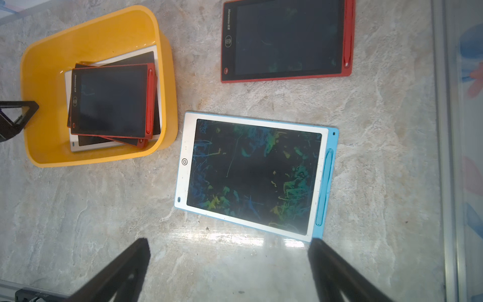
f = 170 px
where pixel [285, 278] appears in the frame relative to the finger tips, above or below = Below.
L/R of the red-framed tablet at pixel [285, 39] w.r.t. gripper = Right.
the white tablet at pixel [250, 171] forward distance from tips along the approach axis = 8.1 in.
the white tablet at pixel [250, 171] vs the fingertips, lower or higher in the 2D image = Higher.
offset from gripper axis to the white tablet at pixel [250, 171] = 1.3 in right and 3.4 in down.
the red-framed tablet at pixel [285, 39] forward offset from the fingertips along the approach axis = 11.2 in.
